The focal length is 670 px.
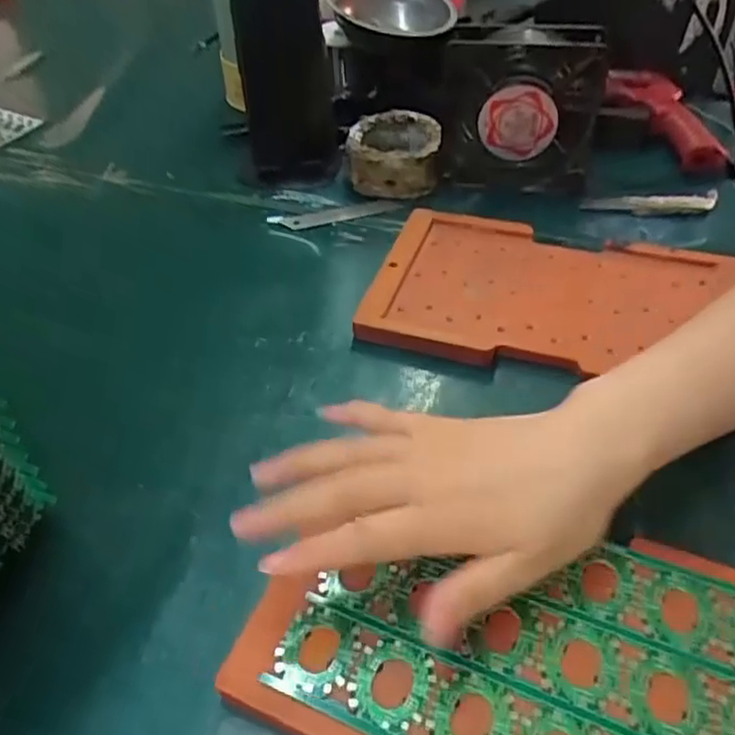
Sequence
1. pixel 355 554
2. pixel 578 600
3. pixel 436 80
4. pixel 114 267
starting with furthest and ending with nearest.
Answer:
pixel 436 80
pixel 114 267
pixel 578 600
pixel 355 554

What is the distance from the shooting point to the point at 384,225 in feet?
1.750

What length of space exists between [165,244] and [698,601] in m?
0.426

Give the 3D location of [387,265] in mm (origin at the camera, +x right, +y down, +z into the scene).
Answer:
(14, -72, 471)

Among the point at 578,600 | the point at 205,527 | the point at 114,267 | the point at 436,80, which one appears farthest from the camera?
the point at 436,80

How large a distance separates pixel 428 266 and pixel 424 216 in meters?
0.053

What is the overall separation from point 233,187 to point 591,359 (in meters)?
0.334

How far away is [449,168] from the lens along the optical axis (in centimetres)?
55.1

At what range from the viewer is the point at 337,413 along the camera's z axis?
325 millimetres

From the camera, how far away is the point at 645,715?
261mm

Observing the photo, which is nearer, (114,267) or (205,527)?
(205,527)

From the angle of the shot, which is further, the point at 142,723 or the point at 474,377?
the point at 474,377

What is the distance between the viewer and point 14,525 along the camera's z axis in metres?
0.326

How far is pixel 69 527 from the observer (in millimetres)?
349

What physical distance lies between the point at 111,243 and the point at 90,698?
0.340 m

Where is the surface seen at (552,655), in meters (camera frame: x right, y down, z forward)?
(0.078, 0.122, 0.281)

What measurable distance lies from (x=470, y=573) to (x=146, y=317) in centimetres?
29.7

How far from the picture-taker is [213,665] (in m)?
0.298

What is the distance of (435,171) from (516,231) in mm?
98

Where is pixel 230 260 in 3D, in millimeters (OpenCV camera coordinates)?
(-104, -82, 508)

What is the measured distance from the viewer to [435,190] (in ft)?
1.830

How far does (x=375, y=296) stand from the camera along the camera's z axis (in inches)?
17.66

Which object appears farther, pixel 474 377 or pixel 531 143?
pixel 531 143
